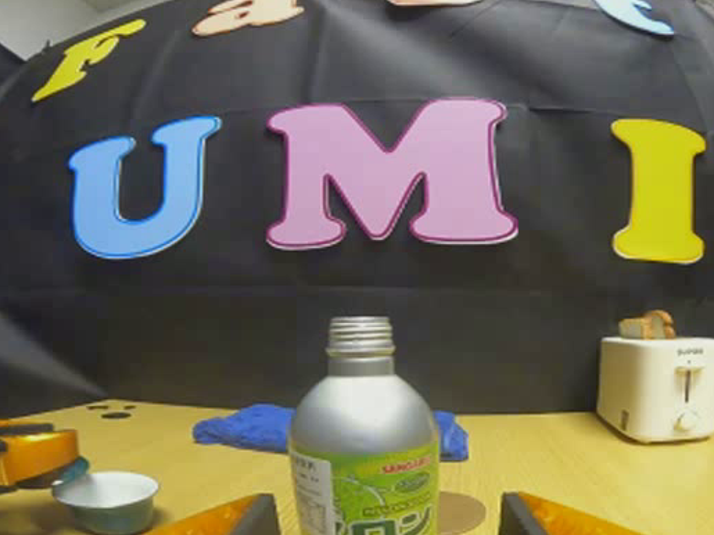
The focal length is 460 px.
How far back from the lens is the green label at <363, 476>? I need it in cm.
Answer: Roughly 15.7 cm.
Of the spot at <416, 531> and the spot at <627, 524>, which is a longer way from the camera?
Answer: The spot at <627, 524>, I'd say.
Which one is less deep in the scene, the spot at <430, 276> or the spot at <359, 383>?
Answer: It's the spot at <359, 383>.
